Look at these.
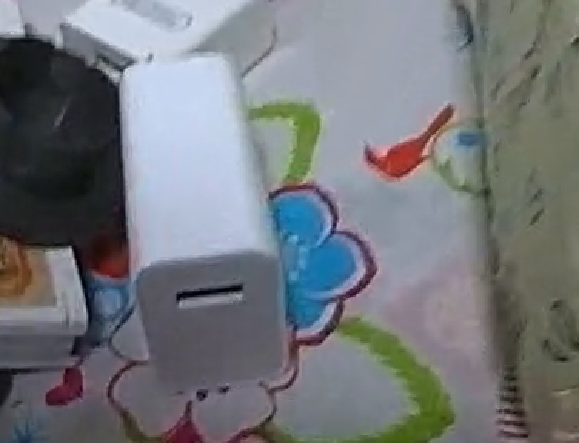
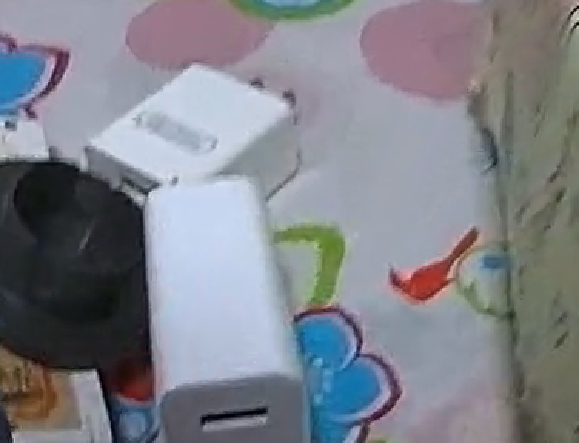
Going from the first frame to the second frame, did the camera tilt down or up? Up
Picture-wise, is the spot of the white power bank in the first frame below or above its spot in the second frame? Above
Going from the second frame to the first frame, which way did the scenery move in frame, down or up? Up
